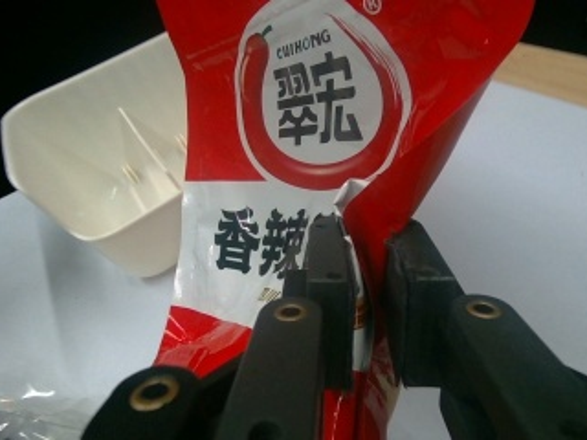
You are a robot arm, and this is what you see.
**Question:** How much farther from the viewer is the point at (250, 76) than the red snack pouch at (343, 118)? Reply in plain English.
**Answer:** Relative to the camera, the point at (250, 76) is deeper than the red snack pouch at (343, 118) by 23 millimeters.

**Question:** How much farther from the viewer is the point at (468, 138) than the point at (232, 187)? Reply in plain English.
**Answer:** Relative to the camera, the point at (468, 138) is deeper than the point at (232, 187) by 98 millimeters.

**Question:** How much farther from the viewer is the point at (11, 226) than the point at (538, 140)? Reply in plain English.
**Answer:** Relative to the camera, the point at (11, 226) is deeper than the point at (538, 140) by 112 millimeters.

**Question:** Estimate depth: the point at (294, 235). Reply in plain English.
**Answer:** The picture puts the point at (294, 235) at a depth of 147 millimeters.

**Question:** For the log: distance between the point at (538, 140) and the red snack pouch at (343, 118)? Reply in plain English.
**Answer:** The real-world distance between the point at (538, 140) and the red snack pouch at (343, 118) is approximately 184 millimeters.

**Question:** Checking: how far is the point at (316, 160) from my camera right now? Reply in plain English.
**Answer:** The depth of the point at (316, 160) is 143 millimeters.

